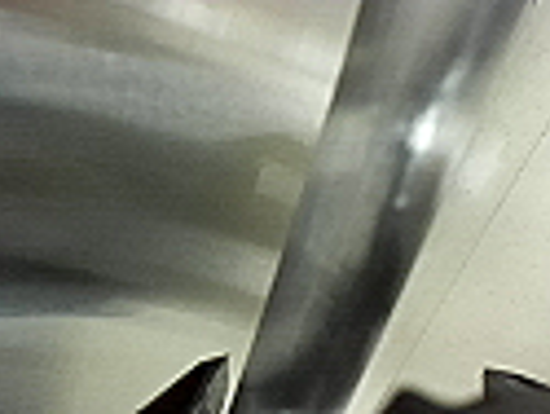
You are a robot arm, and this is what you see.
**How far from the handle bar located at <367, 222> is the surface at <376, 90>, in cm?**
It's about 3.6 cm.

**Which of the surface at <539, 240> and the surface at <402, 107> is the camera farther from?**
Looks like the surface at <539, 240>.

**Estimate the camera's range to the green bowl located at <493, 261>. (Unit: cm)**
I can't tell, because I don't see any green bowl.

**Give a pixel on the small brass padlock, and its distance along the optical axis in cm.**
No small brass padlock in view, so I can't say.

